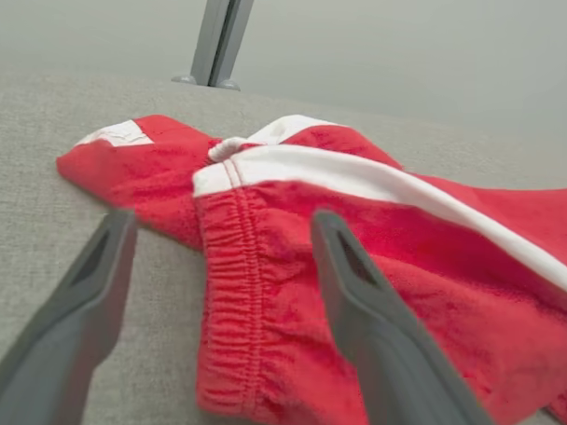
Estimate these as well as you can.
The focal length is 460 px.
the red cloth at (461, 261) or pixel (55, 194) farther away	pixel (55, 194)
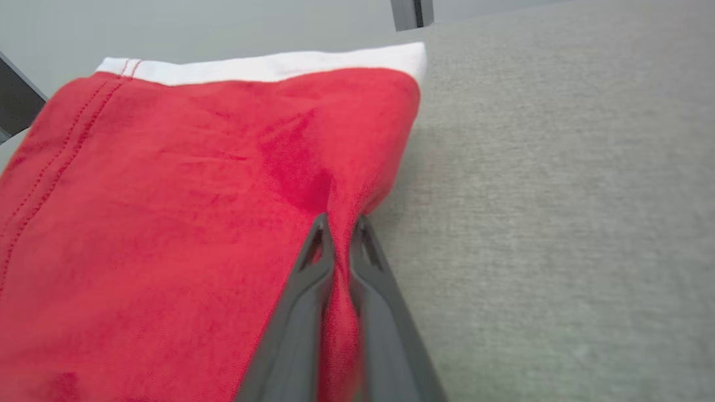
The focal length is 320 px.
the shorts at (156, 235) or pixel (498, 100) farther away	pixel (498, 100)
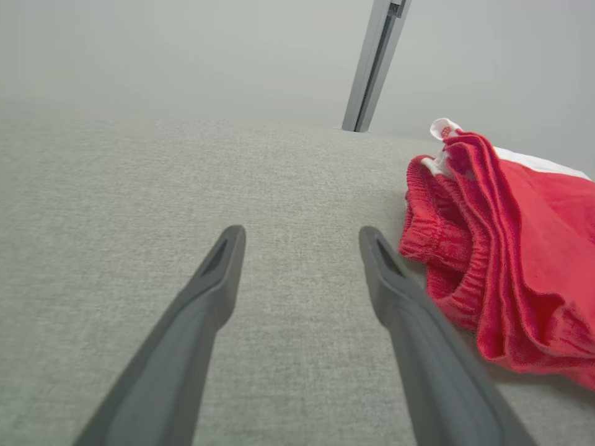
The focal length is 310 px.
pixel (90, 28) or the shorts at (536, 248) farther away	pixel (90, 28)
